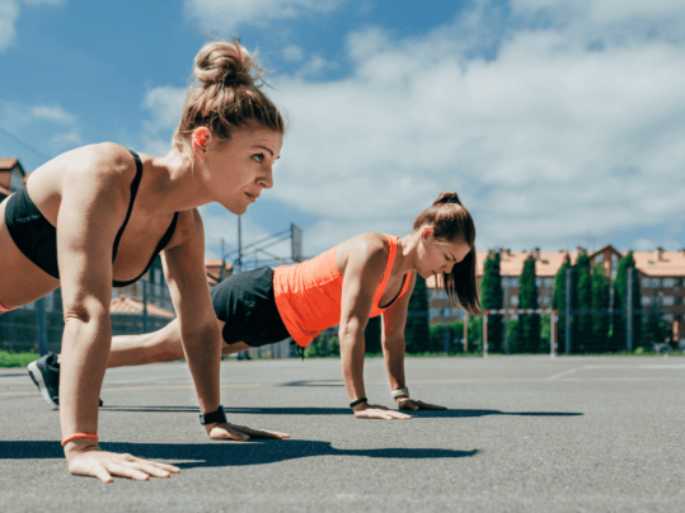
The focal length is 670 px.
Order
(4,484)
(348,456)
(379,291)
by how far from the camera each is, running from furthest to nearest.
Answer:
(379,291) > (348,456) > (4,484)

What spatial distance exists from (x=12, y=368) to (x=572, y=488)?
635 inches

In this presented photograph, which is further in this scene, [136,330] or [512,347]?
[512,347]

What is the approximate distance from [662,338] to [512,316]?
1508 cm

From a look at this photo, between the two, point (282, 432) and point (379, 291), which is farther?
point (379, 291)

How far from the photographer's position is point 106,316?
1.90 meters

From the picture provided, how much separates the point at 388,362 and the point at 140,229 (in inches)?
82.1

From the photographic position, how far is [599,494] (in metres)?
1.52

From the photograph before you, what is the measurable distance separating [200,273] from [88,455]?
900 millimetres

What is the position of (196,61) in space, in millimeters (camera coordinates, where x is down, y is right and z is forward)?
(-654, -489, 2258)

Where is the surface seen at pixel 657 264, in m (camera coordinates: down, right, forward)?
(0.95, 36.26, 75.39)

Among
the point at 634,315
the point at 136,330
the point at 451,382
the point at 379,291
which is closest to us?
the point at 379,291

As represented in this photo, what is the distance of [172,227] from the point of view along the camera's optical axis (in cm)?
244

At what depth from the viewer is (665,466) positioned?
188 cm

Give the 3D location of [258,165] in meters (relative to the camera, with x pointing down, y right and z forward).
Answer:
(-0.30, -0.27, 2.18)

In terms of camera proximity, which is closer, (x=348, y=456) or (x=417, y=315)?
(x=348, y=456)

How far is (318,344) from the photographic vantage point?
101 feet

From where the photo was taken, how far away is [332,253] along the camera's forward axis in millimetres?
3953

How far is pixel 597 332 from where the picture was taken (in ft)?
105

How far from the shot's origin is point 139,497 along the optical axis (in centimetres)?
155

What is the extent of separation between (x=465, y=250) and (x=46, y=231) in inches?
83.1

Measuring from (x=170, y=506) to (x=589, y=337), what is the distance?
3303 cm

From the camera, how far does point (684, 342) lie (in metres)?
49.0
